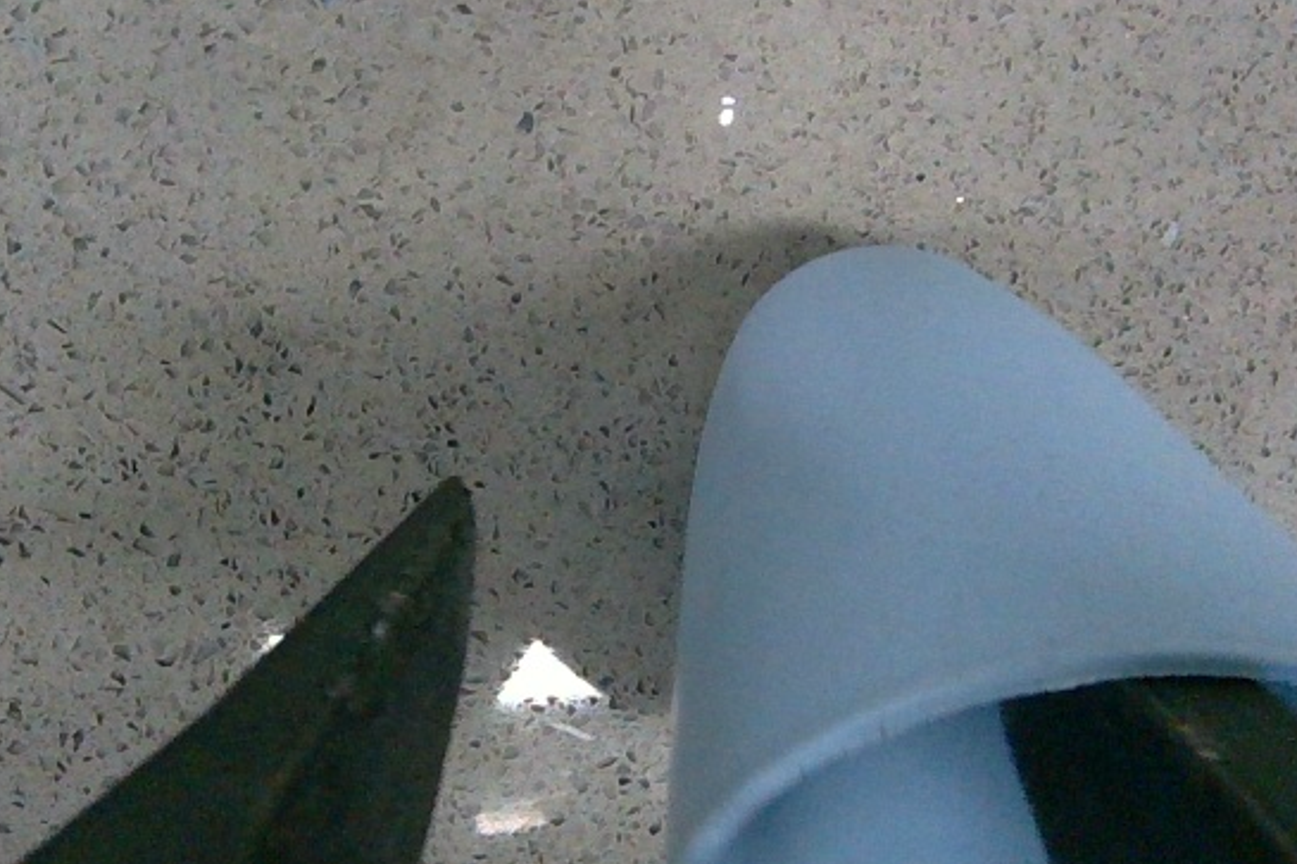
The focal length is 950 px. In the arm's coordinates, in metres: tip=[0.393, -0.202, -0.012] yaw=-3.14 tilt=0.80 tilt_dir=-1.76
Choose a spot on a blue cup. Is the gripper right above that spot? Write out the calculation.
Blue cup: at (938, 520)
Where the gripper would land: (710, 543)
Gap right in the picture ≈ 0.013 m
Gap up in the picture ≈ 0.001 m
Picture right, in the arm's axes = (cos(yaw), sin(yaw)) = (cos(-3.14), sin(-3.14)) = (-1.000, -0.002)
Picture up, in the arm's axes = (-sin(yaw), cos(yaw)) = (0.002, -1.000)
Move = gap right × picture right + gap up × picture up = 0.013 × (-1.000, -0.002) + 0.001 × (0.002, -1.000) = (-0.013, -0.001) m
New position = tip + move = (0.393, -0.202) + (-0.013, -0.001) = (0.380, -0.203) m
Length of the move = √((-0.013)² + (-0.001)²) = 0.013 m
Lined up (within 0.02 m)? 0.013 < 0.02, so yes
